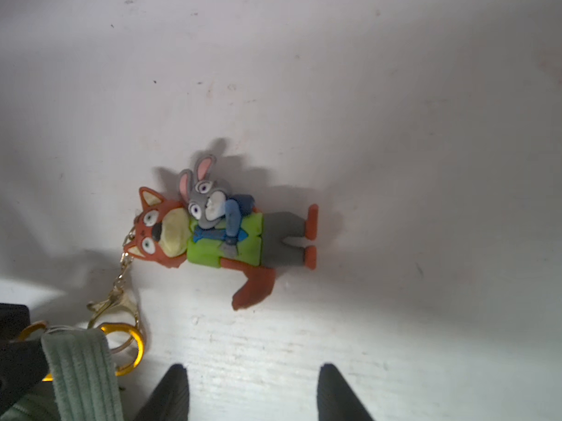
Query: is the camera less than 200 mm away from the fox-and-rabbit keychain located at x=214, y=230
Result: Yes.
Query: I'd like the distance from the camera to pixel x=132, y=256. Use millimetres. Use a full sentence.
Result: The estimated depth of pixel x=132, y=256 from the camera is 137 mm.
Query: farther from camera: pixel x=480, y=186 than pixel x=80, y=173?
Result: No.
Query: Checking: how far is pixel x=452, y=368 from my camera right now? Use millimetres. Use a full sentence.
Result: Relative to the camera, pixel x=452, y=368 sits at a depth of 122 mm.
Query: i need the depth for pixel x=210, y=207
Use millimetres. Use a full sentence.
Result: Pixel x=210, y=207 appears at a camera distance of 116 mm.
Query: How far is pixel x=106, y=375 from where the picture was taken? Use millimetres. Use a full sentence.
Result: The camera is separated from pixel x=106, y=375 by 119 mm.
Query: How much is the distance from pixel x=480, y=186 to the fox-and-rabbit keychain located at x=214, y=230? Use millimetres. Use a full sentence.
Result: From pixel x=480, y=186 to the fox-and-rabbit keychain located at x=214, y=230 it is 94 mm.
